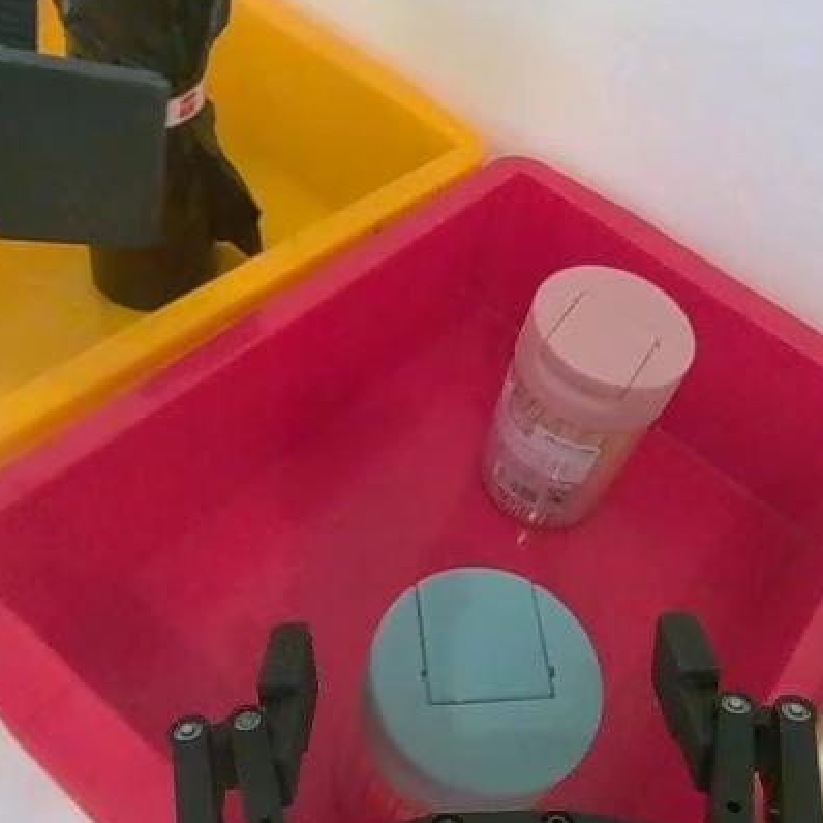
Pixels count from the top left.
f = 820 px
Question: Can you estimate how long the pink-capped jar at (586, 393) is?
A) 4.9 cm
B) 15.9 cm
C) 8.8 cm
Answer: C

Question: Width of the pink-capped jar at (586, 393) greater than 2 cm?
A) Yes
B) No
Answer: A

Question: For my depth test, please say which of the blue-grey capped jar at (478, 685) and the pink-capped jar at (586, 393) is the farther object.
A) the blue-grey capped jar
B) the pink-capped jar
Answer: B

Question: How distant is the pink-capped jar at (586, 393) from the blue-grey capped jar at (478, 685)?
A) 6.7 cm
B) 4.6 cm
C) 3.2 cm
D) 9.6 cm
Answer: D

